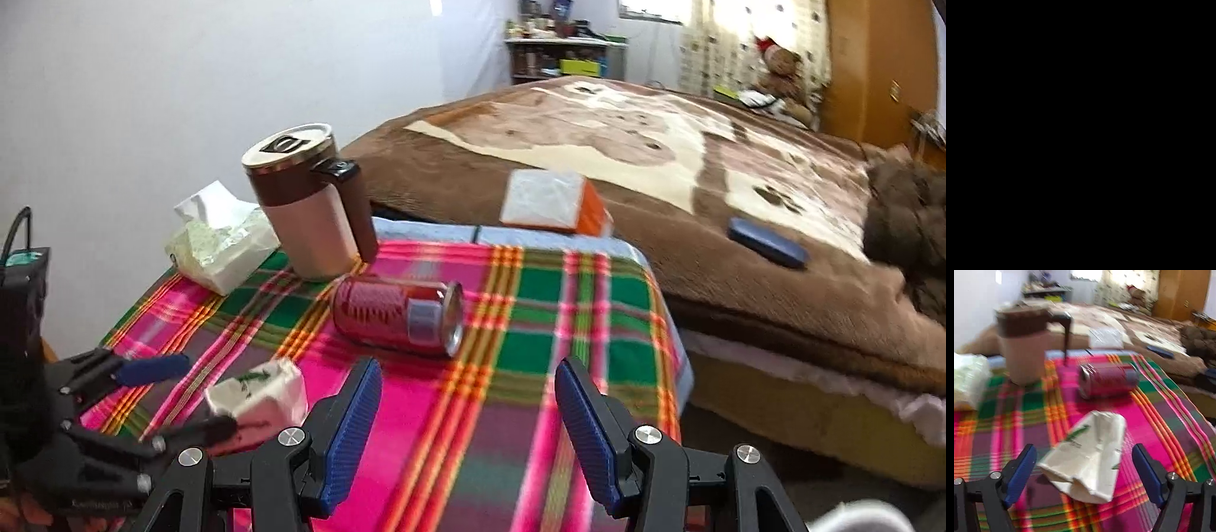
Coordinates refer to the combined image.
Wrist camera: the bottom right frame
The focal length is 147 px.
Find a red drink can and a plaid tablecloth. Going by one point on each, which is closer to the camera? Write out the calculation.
Red drink can: at (1107, 383), depth ≈ 20.0 cm
Plaid tablecloth: at (979, 433), depth ≈ 16.0 cm
Compare the depths: 16.0 < 20.0
Closer to the camera: plaid tablecloth
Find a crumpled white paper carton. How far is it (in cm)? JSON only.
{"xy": [1086, 457], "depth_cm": 13.3}
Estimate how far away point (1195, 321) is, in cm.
121.4
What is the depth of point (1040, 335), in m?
0.185
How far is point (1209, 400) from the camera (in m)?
0.537
